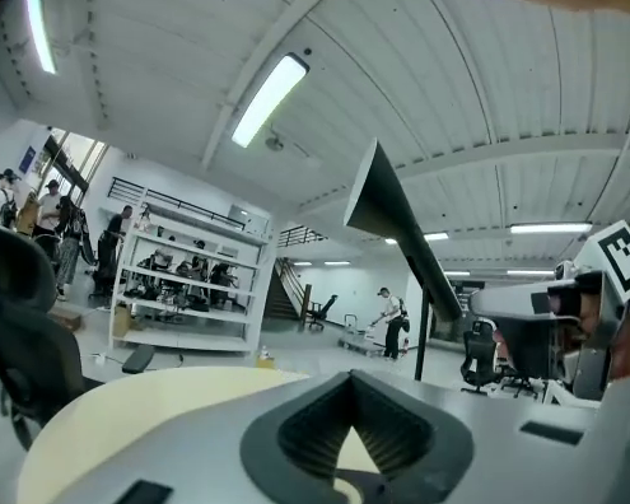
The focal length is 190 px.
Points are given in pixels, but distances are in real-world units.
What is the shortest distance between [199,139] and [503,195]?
14.312 feet

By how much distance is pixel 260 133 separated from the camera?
7.393 feet

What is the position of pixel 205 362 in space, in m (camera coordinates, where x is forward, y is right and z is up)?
(2.216, -1.515, -1.404)

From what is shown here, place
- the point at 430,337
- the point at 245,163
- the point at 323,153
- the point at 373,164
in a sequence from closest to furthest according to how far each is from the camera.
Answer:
the point at 373,164 < the point at 323,153 < the point at 245,163 < the point at 430,337

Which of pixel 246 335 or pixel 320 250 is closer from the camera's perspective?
pixel 246 335

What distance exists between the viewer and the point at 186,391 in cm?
47.3

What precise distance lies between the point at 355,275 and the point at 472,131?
15.128 feet

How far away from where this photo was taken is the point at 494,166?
1.62 metres

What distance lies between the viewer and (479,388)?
1.58m

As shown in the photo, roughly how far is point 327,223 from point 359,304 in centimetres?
251.1

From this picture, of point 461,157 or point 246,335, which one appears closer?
point 461,157

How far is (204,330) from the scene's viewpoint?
304.6cm

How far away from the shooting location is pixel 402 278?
15.587ft

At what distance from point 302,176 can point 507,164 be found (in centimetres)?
279.6

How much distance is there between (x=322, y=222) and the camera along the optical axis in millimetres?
4390

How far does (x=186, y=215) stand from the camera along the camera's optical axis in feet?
8.05

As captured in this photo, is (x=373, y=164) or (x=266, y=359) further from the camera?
(x=266, y=359)

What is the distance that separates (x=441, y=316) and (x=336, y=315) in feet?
18.53

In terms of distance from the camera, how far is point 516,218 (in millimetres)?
2199

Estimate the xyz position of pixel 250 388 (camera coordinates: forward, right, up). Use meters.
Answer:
(0.589, -0.252, -0.480)

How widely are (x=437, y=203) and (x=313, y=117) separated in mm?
2208

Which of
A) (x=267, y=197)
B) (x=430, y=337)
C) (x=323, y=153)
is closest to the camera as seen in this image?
(x=323, y=153)

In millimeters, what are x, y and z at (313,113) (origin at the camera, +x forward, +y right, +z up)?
(1857, -56, 1452)
